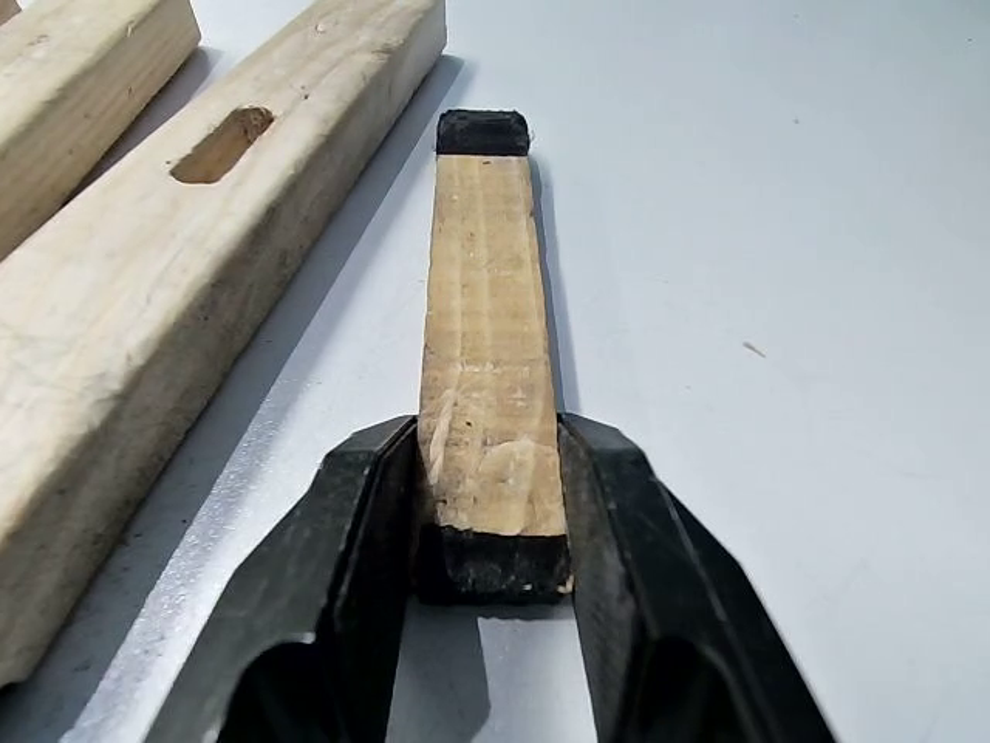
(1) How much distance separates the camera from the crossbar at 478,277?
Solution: Approximately 11.8 centimeters.
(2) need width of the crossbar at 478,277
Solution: Approximately 2.9 centimeters.
